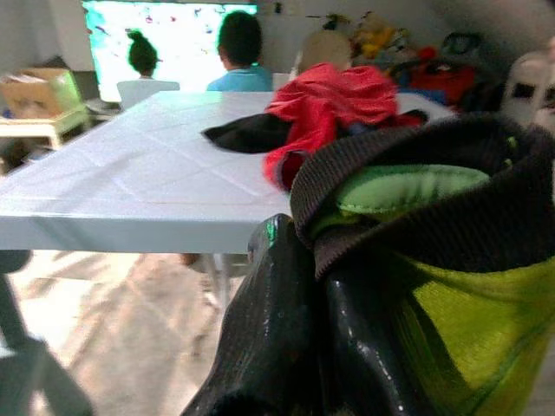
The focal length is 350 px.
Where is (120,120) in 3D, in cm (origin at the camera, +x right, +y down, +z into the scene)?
(-30.9, -16.7, 68.5)

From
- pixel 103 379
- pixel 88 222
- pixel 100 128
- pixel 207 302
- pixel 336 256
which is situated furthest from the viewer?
pixel 207 302

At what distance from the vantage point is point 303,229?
0.073m

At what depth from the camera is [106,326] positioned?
117.9 centimetres

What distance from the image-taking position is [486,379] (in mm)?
80

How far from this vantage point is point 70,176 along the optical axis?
427mm

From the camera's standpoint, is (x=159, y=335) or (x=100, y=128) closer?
(x=100, y=128)

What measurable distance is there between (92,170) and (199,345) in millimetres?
832

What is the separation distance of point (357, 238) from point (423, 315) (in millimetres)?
25

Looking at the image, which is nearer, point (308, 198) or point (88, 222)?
point (308, 198)

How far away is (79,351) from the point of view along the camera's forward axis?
3.564 feet

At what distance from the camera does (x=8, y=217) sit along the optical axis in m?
0.339

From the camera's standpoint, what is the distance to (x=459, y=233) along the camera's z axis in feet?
0.218

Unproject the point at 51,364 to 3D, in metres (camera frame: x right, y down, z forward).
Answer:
(-0.505, 0.356, 0.780)

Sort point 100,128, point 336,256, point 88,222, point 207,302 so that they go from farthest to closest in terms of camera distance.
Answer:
1. point 207,302
2. point 100,128
3. point 88,222
4. point 336,256

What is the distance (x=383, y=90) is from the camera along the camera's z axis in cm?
56.3

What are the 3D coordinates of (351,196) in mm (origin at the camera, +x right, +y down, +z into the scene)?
(15, -2, 70)

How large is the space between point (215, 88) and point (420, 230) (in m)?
1.306

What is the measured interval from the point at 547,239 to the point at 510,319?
0.064 ft

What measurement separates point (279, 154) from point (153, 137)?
0.273m

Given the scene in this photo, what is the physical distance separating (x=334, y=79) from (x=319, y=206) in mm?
537

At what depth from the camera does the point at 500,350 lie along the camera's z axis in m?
0.079

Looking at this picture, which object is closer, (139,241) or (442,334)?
(442,334)
